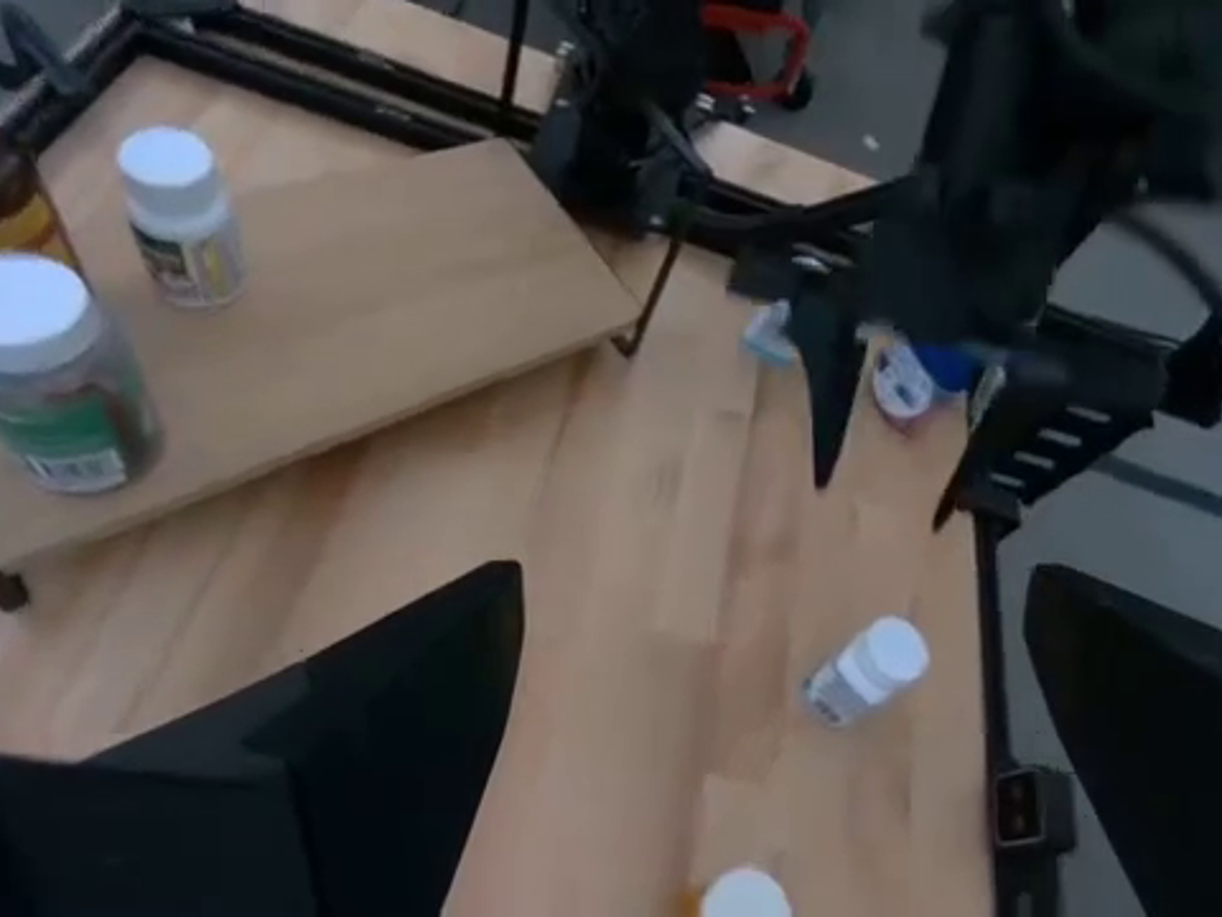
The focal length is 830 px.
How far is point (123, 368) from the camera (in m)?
0.378
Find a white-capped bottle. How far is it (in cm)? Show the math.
Location: (882, 661)
Edge pixels: (848, 648), (888, 700)
Span in pixels = √((888 − 848)² + (700 − 648)²) = 66 px
True span ≈ 3.8 cm
Distance from the camera = focal length × true span / span in pixels = 830 × 3.8 / 66 = 47.8 cm
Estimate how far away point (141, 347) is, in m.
0.464
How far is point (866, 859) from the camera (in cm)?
49.9
